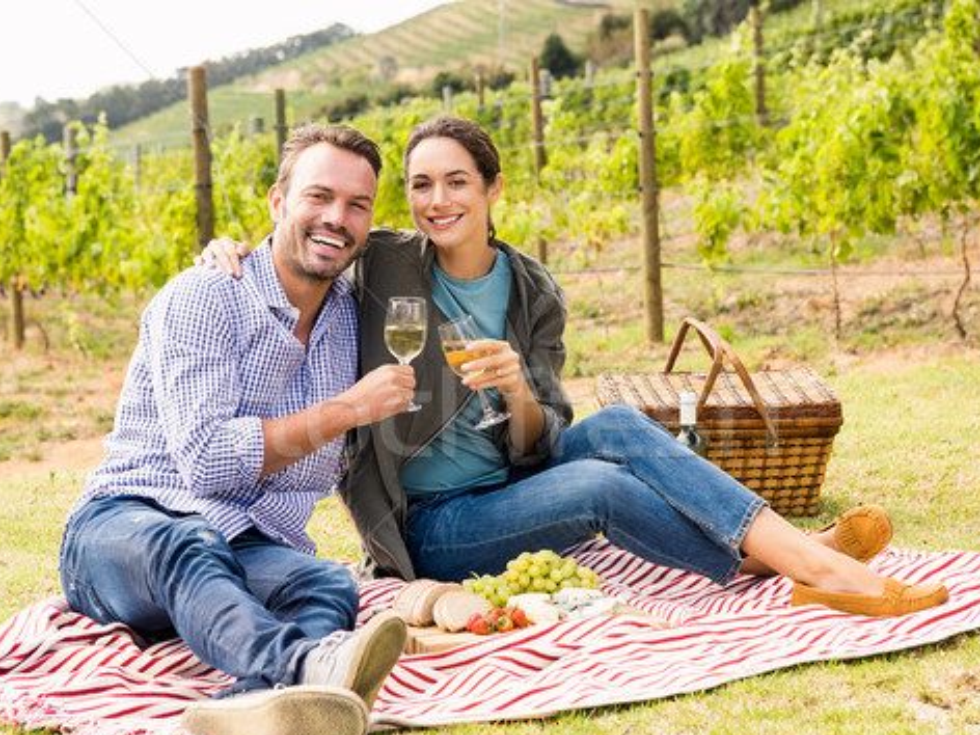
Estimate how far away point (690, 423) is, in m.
4.184
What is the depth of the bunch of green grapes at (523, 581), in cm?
335.2
